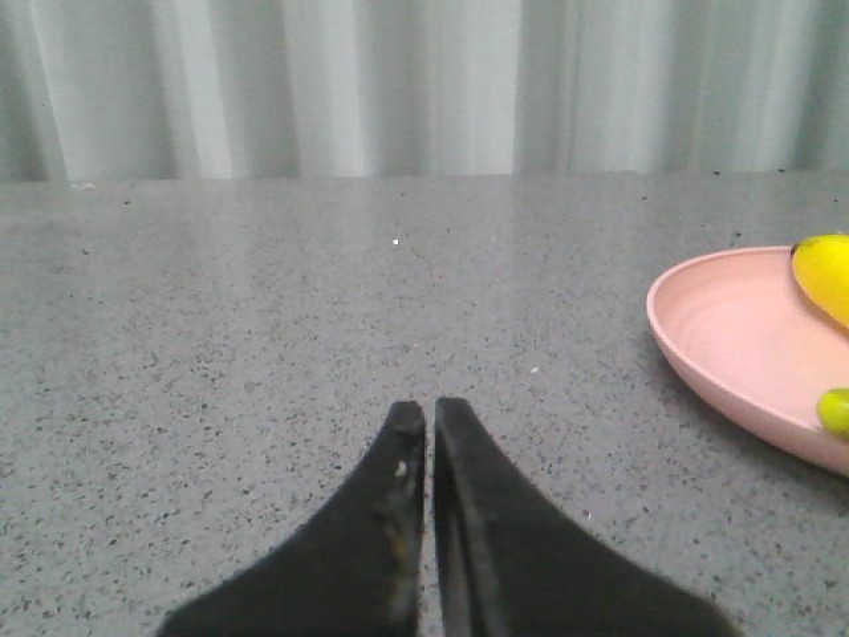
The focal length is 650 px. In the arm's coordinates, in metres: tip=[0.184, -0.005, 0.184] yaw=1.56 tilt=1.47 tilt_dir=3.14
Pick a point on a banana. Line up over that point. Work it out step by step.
Banana: pixel (820, 258)
Spot straight below the gripper: below the picture
Gap right in the picture ≈ 0.204 m
Gap up in the picture ≈ 0.218 m
Picture right, in the arm's axes = (cos(yaw), sin(yaw)) = (cos(1.56), sin(1.56)) = (0.011, 1.000)
Picture up, in the arm's axes = (-sin(yaw), cos(yaw)) = (-1.000, 0.011)
Move = gap right × picture right + gap up × picture up = 0.204 × (0.011, 1.000) + 0.218 × (-1.000, 0.011) = (-0.216, 0.206) m
New position = tip + move = (0.184, -0.005) + (-0.216, 0.206) = (-0.032, 0.201) m
Length of the move = √((-0.216)² + 0.206²) = 0.298 m
Lined up already (within 0.02 m)? 0.298 ≥ 0.02, so no
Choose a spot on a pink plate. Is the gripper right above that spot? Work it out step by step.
Pink plate: pixel (735, 325)
Spot straight below the gripper: below the picture
Gap right in the picture ≈ 0.166 m
Gap up in the picture ≈ 0.211 m
Picture right, in the arm's axes = (cos(yaw), sin(yaw)) = (cos(1.56), sin(1.56)) = (0.011, 1.000)
Picture up, in the arm's axes = (-sin(yaw), cos(yaw)) = (-1.000, 0.011)
Move = gap right × picture right + gap up × picture up = 0.166 × (0.011, 1.000) + 0.211 × (-1.000, 0.011) = (-0.209, 0.168) m
New position = tip + move = (0.184, -0.005) + (-0.209, 0.168) = (-0.025, 0.163) m
Length of the move = √((-0.209)² + 0.168²) = 0.268 m
Lined up (within 0.02 m)? 0.268 ≥ 0.02, so no
